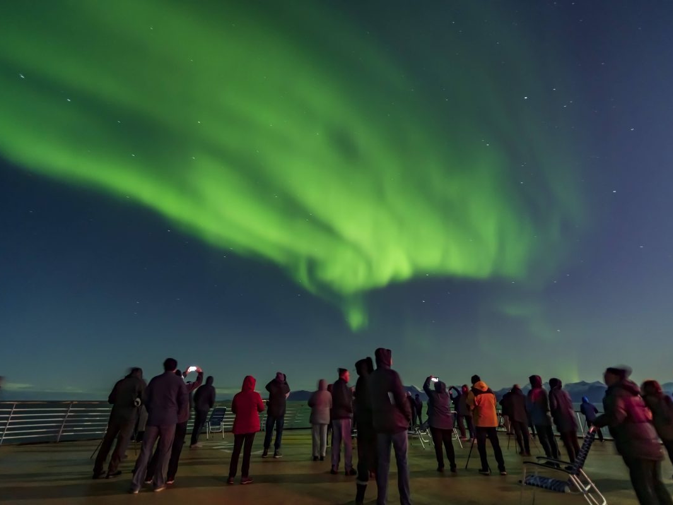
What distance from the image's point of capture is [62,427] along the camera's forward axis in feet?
39.7

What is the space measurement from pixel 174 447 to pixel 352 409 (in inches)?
128

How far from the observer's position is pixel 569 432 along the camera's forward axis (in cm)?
782

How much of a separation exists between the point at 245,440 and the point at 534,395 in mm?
6438

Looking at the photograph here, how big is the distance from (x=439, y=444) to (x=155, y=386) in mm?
5456

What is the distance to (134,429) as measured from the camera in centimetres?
750

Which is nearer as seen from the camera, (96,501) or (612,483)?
(96,501)

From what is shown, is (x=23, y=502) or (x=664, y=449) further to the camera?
(x=664, y=449)

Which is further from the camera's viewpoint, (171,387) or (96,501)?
(171,387)

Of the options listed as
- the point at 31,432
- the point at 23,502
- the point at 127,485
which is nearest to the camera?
the point at 23,502

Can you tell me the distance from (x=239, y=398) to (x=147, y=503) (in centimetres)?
189

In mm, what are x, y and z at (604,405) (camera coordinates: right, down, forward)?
(3088, 1781, 4245)

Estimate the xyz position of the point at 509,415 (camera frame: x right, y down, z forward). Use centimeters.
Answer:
(440, 417, 942)

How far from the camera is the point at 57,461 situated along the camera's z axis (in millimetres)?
8499

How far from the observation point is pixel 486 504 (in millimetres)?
4998

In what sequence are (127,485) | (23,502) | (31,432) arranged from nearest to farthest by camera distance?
(23,502), (127,485), (31,432)

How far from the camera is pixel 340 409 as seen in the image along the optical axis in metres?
7.25

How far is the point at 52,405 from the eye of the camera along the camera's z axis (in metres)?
11.6

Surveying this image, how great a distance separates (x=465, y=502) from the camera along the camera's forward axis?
16.8 ft

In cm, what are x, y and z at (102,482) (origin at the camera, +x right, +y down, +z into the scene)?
(-386, 383, 627)

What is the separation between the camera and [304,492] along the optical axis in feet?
18.3

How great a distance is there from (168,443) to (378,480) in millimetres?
3388

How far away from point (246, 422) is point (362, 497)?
2.27 meters
